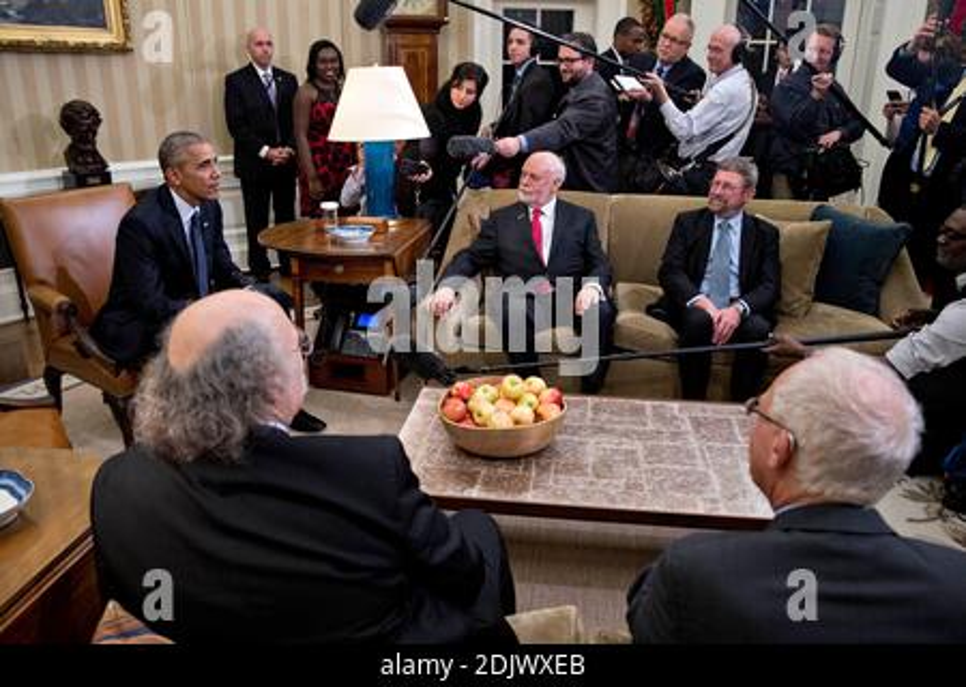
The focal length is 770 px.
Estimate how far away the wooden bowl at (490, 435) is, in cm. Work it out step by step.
Endpoints: (438, 414), (565, 414)
Physical span ≈ 31.9 cm
Span in pixels = 565 - 438 = 127 px
Depth = focal length × physical span / span in pixels = 770 × 31.9 / 127 = 193.4 cm
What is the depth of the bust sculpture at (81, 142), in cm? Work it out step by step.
Endpoints: (78, 99), (87, 175)
Physical span ≈ 37.3 cm
Span in pixels = √((87 - 78)² + (175 - 99)²) = 77 px
Depth = focal length × physical span / span in pixels = 770 × 37.3 / 77 = 373.0 cm
